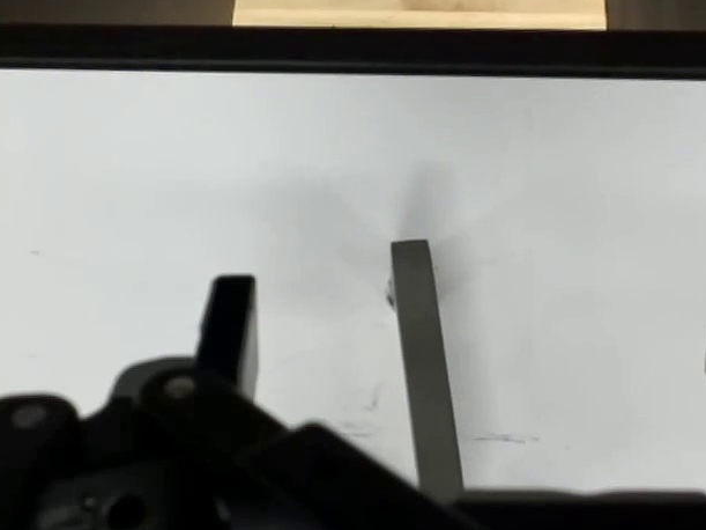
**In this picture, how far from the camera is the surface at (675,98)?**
29.3 centimetres

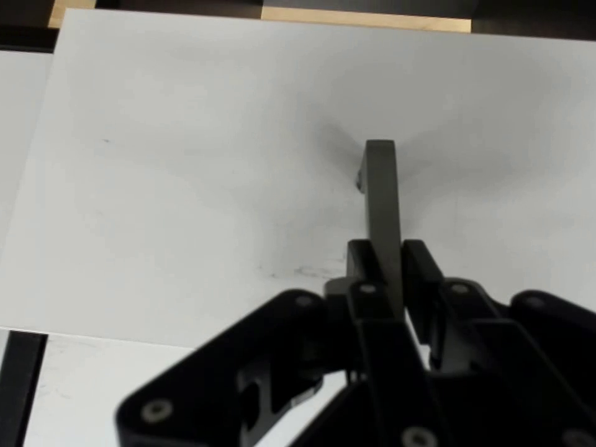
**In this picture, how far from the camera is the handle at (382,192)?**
17.1 centimetres

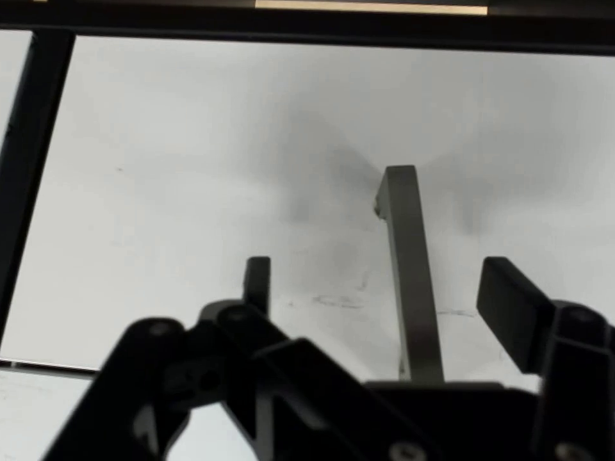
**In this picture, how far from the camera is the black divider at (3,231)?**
21.1 centimetres

